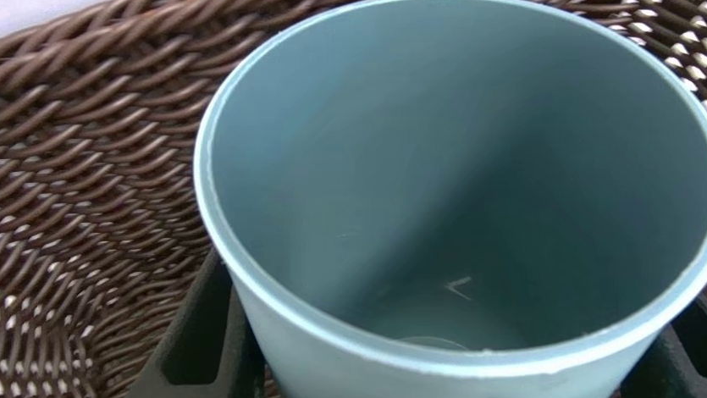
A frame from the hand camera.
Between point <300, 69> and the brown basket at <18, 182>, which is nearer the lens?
point <300, 69>
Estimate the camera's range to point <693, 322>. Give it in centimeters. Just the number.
9.2
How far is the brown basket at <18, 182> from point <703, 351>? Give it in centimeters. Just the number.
18.2
